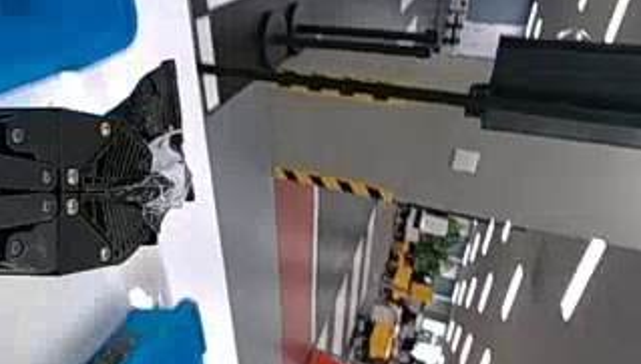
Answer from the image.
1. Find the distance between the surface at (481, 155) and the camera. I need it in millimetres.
Depth: 2409mm.
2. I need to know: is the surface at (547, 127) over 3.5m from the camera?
no
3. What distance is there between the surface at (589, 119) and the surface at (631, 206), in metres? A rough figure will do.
Looks like 1.16m.
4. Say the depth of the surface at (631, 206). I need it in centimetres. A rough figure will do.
Estimated at 228cm.
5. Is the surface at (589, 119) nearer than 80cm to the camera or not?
no
